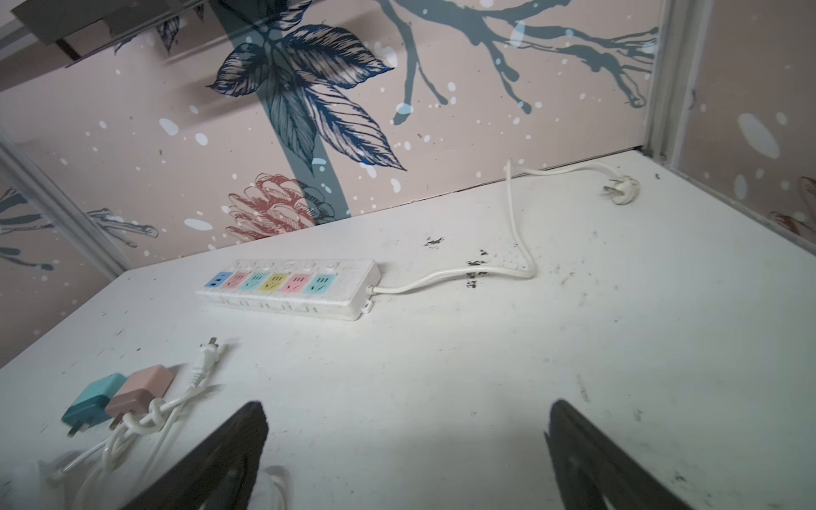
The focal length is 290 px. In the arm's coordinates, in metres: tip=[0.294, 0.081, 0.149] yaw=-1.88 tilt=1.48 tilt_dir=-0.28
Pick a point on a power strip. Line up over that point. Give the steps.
Power strip: at (293, 287)
Going straight down, the gripper lands: below the image
Offset right in the image ≈ -0.183 m
Offset up in the image ≈ 0.246 m
Image right, in the arm's axes = (cos(yaw), sin(yaw)) = (cos(-1.88), sin(-1.88)) = (-0.304, -0.953)
Image up, in the arm's axes = (-sin(yaw), cos(yaw)) = (0.953, -0.304)
Move = offset right × image right + offset up × image up = -0.183 × (-0.304, -0.953) + 0.246 × (0.953, -0.304) = (0.290, 0.100) m
Goal = tip + move = (0.294, 0.081) + (0.290, 0.100) = (0.584, 0.181) m
Distance to move = √(0.290² + 0.100²) = 0.307 m
Lined up to begin with (within 0.02 m)? 0.307 ≥ 0.02, so no
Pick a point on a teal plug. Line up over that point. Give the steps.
Teal plug: at (86, 413)
Going straight down, the gripper lands: below the image
Offset right in the image ≈ -0.400 m
Offset up in the image ≈ 0.128 m
Image right, in the arm's axes = (cos(yaw), sin(yaw)) = (cos(-1.88), sin(-1.88)) = (-0.304, -0.953)
Image up, in the arm's axes = (-sin(yaw), cos(yaw)) = (0.953, -0.304)
Move = offset right × image right + offset up × image up = -0.400 × (-0.304, -0.953) + 0.128 × (0.953, -0.304) = (0.244, 0.342) m
Goal = tip + move = (0.294, 0.081) + (0.244, 0.342) = (0.538, 0.423) m
Distance to move = √(0.244² + 0.342²) = 0.420 m
Lined up to begin with (within 0.02 m)? 0.420 ≥ 0.02, so no
